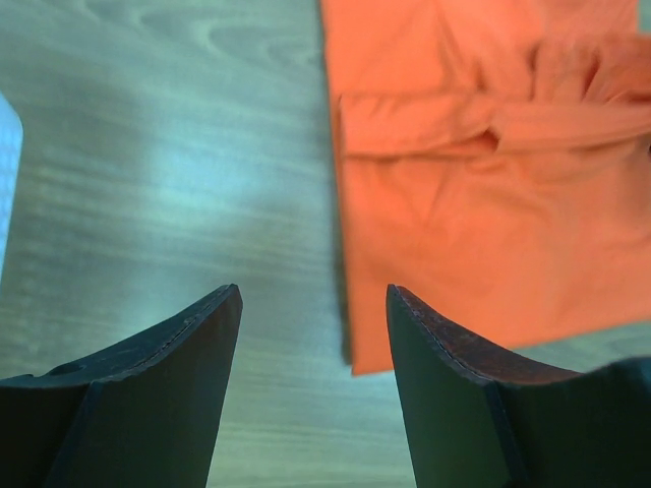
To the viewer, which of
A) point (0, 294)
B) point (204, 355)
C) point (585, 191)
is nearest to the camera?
point (204, 355)

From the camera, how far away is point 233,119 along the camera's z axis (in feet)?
0.748

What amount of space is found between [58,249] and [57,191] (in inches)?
1.25

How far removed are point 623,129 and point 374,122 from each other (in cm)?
17.4

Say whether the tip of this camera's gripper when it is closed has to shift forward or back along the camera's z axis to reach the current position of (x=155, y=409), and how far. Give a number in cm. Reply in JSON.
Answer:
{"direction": "back", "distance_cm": 7.3}

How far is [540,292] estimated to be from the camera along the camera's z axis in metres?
0.263

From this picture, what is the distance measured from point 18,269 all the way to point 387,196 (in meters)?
0.209

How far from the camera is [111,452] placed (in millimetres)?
63

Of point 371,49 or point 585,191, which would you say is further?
point 585,191

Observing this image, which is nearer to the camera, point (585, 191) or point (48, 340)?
point (48, 340)

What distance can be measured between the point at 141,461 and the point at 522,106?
0.263m

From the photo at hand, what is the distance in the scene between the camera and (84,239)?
0.219 metres

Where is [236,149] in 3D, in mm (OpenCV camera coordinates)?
(-53, -58, 230)

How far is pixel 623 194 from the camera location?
0.888ft

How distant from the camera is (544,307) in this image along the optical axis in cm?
26.2

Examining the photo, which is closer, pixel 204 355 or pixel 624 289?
pixel 204 355

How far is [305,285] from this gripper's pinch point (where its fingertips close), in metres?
0.097

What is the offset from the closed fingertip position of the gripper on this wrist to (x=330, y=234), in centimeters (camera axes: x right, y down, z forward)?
(0.7, -2.6, 9.6)

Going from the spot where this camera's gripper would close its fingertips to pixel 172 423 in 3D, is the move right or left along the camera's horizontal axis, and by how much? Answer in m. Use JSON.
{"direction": "left", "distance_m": 0.028}

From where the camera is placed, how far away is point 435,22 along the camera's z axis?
237mm

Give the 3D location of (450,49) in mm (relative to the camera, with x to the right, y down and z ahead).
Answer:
(73, -120, 236)

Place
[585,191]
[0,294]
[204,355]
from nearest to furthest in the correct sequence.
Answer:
1. [204,355]
2. [0,294]
3. [585,191]

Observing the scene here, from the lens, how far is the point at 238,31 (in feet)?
0.735

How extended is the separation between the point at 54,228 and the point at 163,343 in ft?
0.563

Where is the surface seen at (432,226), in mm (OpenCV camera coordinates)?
(64, -14, 245)

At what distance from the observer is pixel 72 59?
0.687 ft

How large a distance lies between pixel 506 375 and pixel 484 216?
0.664ft
